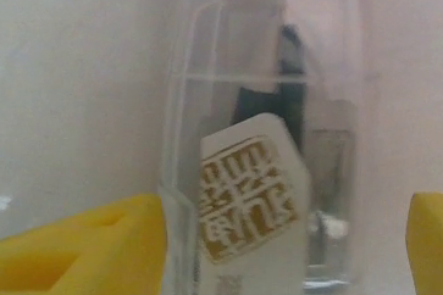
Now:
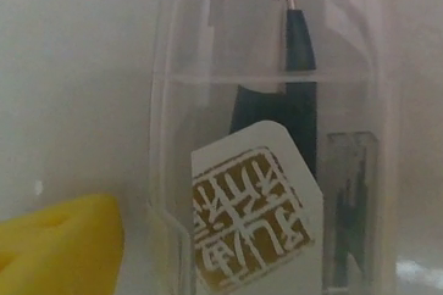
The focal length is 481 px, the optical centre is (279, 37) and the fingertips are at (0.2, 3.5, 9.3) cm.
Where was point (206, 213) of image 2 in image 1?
[212, 191]
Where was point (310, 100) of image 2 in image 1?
[300, 99]
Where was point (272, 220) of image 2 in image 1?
[267, 198]
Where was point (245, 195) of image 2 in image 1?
[245, 176]
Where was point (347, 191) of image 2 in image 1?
[326, 181]
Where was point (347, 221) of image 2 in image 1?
[326, 206]
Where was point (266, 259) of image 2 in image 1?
[261, 231]
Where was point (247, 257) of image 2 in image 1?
[244, 230]
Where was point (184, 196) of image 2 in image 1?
[193, 177]
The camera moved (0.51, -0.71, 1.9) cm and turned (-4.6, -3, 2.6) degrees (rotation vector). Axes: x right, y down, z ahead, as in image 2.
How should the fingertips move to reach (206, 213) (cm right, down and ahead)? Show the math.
Match in image 1: (212, 191)
Lens distortion: small
Without the rotation = (212, 191) rotated by (4.6, 3, -2.6) degrees = (245, 151)
Disparity in y = 151 - 213 = -62 px
Pixels from centre = 151 - 37 = 114 px
Depth = (focal length * move down - pixels from centre * move ahead) / disparity = (481 * (-0.71) - 114 * 1.9) / (-62) = (-341.51 - 216.6) / (-62) = -558.11 / (-62) = 9.0 cm
Right of the camera = (x - centre x) * depth / focal length = (206 - 279) * 9.0 / 481 = -1.4 cm
Down from the camera = (y - centre y) * depth / focal length = (213 - 37) * 9.0 / 481 = 3.3 cm
Offset = (right, down, depth) - fingertips = (-1.4, 3.3, 9.0) - (0.2, 3.5, 9.3) = (-1.6, -0.2, -0.3) cm
Between the fingers? yes
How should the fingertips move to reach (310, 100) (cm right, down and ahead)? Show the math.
Match in image 1: (300, 99)
Lens distortion: small
Without the rotation = (300, 99) rotated by (4.6, 3, -2.6) degrees = (327, 59)
Disparity in y = 59 - 100 = -41 px
Pixels from centre = 59 - 37 = 22 px
Depth = (focal length * move down - pixels from centre * move ahead) / disparity = (481 * (-0.71) - 22 * 1.9) / (-41) = (-341.51 - 41.8) / (-41) = -383.31 / (-41) = 9.3 cm
Right of the camera = (x - centre x) * depth / focal length = (310 - 279) * 9.3 / 481 = 0.6 cm
Down from the camera = (y - centre y) * depth / focal length = (100 - 37) * 9.3 / 481 = 1.2 cm
Offset = (right, down, depth) - fingertips = (0.6, 1.2, 9.3) - (0.2, 3.5, 9.3) = (0.4, -2.3, 0.0) cm
Between the fingers? no
